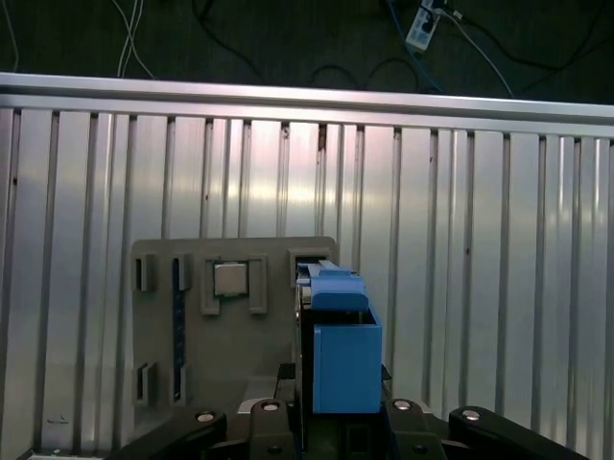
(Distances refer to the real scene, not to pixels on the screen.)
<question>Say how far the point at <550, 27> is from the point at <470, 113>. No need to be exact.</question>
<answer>125 centimeters</answer>
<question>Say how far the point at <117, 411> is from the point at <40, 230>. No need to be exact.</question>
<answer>20 centimeters</answer>
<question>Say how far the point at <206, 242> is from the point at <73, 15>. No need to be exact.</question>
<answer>130 centimeters</answer>
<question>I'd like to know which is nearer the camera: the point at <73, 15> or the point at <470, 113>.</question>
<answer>The point at <470, 113></answer>
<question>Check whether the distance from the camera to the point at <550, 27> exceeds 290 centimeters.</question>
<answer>No</answer>
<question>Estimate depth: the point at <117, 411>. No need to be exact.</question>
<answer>39 centimeters</answer>
